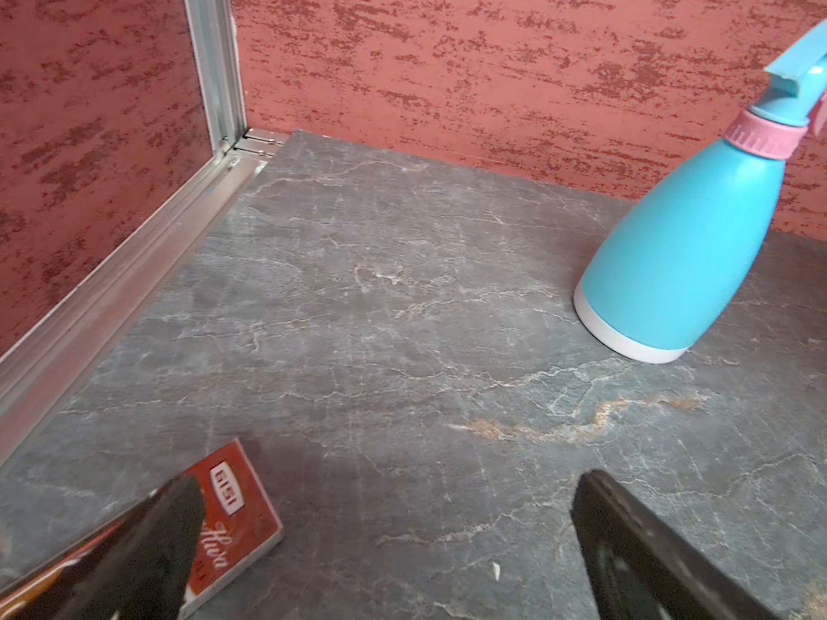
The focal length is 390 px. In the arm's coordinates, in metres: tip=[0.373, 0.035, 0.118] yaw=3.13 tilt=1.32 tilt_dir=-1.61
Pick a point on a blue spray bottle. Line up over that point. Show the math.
Blue spray bottle: pixel (667, 270)
Where the gripper would land: (357, 600)
Offset right in the picture ≈ 0.174 m
Offset up in the picture ≈ 0.141 m
Picture right, in the arm's axes = (cos(yaw), sin(yaw)) = (cos(3.13), sin(3.13)) = (-1.000, 0.012)
Picture up, in the arm's axes = (-sin(yaw), cos(yaw)) = (-0.012, -1.000)
Move = offset right * picture right + offset up * picture up = 0.174 * (-1.000, 0.012) + 0.141 * (-0.012, -1.000) = (-0.176, -0.139) m
New position = tip + move = (0.373, 0.035) + (-0.176, -0.139) = (0.197, -0.104) m
Distance to move = sqrt((-0.176)^2 + (-0.139)^2) = 0.224 m
Lined up already (within 0.02 m)? 0.224 >= 0.02, so no
